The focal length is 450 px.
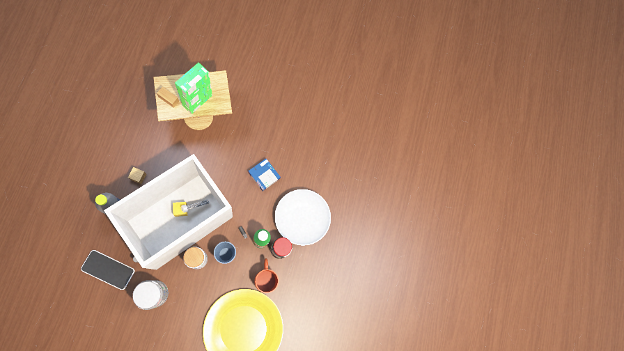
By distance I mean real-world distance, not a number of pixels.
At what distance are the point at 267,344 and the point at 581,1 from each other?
1.968 meters

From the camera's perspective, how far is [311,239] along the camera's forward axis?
156.0 centimetres

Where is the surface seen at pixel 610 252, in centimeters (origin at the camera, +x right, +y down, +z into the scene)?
(116.0, 29.9, 175.2)

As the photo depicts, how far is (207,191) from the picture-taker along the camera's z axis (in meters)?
1.567

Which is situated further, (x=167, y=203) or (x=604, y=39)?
(x=604, y=39)

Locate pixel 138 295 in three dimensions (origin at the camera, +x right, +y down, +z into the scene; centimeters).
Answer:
(-51.3, 35.5, 133.1)

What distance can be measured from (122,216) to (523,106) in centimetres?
157.4

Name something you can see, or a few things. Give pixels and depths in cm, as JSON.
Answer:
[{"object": "cup", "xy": [224, 252], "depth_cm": 152.8}, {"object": "bottle", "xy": [261, 238], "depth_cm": 139.3}, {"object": "jar", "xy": [150, 294], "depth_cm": 133.7}, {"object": "block", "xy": [168, 97], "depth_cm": 138.9}]

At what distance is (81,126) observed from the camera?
1554 mm

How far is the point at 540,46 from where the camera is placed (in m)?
1.923

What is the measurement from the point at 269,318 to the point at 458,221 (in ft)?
2.548

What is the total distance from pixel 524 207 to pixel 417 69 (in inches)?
26.79

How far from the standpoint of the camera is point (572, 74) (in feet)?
6.281

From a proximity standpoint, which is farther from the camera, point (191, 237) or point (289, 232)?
point (289, 232)

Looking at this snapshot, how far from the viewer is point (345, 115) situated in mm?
1713

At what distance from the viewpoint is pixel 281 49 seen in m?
1.736

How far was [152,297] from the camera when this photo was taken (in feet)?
4.382

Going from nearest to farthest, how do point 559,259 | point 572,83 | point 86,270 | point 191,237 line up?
point 191,237, point 86,270, point 559,259, point 572,83
